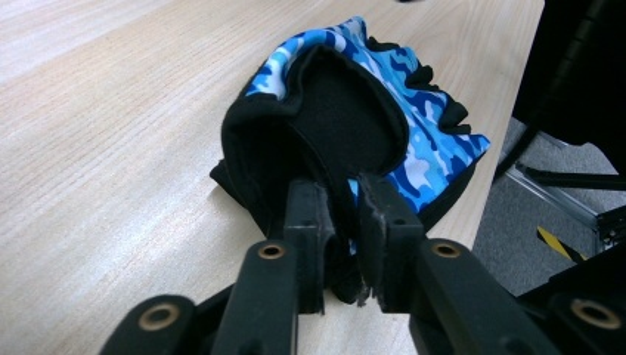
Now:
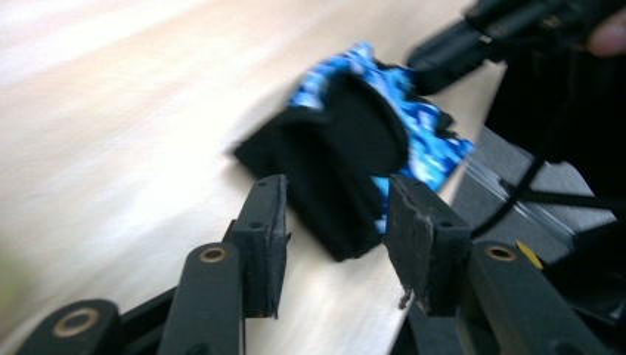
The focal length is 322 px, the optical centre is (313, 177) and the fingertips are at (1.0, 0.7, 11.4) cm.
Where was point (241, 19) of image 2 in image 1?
[226, 13]
